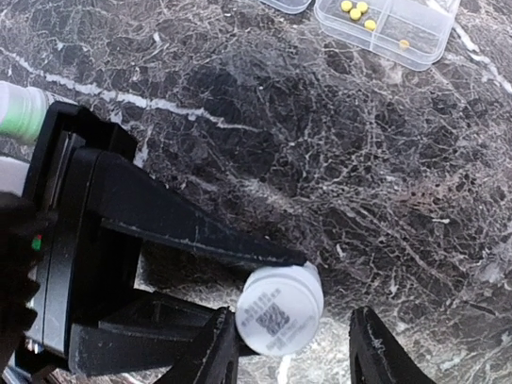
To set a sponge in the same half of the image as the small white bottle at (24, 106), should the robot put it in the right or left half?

Left.

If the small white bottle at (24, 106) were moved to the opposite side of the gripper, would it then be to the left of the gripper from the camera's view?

No.

